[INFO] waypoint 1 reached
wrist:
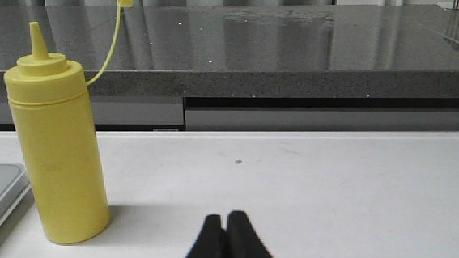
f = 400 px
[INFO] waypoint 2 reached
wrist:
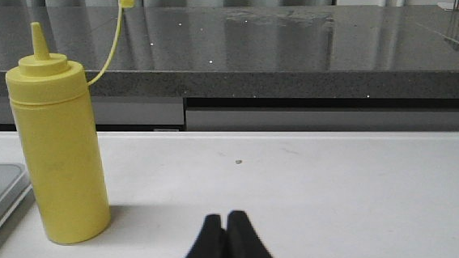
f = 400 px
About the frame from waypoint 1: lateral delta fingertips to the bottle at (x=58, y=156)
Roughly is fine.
14 centimetres left
